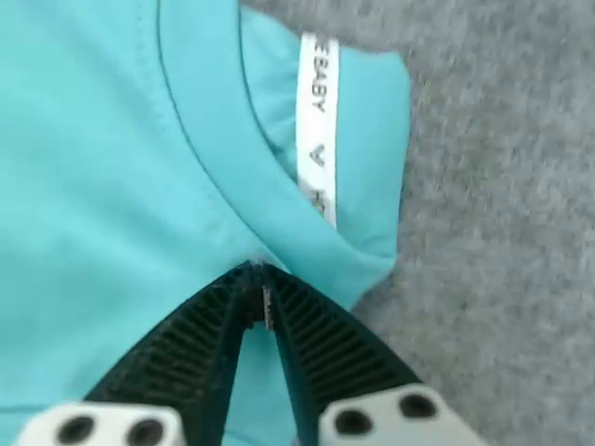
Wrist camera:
If you stretched a string from the collar seen at (215, 158) straight to the white neck label seen at (318, 130), how long would it be? about 3.4cm
What distance separates the white neck label seen at (318, 130) from the camera? about 13.7cm
Camera-to-collar seen at (215, 158) range? about 13.5cm
Please give distance of point (467, 81) from point (395, 231). about 5.8cm
How far does point (497, 237) lie from the point of view of this shot? about 15.5cm
what depth is point (395, 231) at about 14.3cm
How far into the scene is point (546, 155), counting from the camera? about 15.6cm
Let me know the depth of point (447, 370). about 16.0cm
